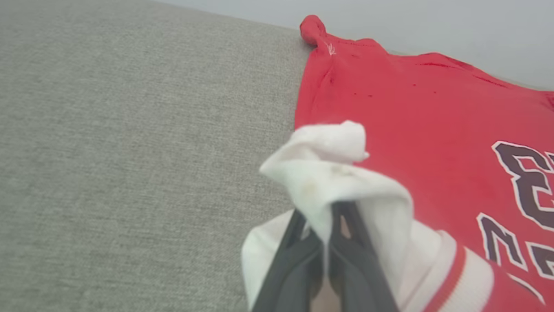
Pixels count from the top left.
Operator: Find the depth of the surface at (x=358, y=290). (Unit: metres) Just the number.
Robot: 0.064
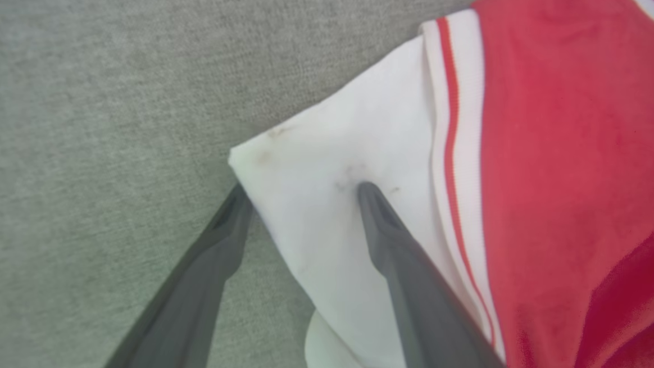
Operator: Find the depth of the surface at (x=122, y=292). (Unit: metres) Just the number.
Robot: 0.092
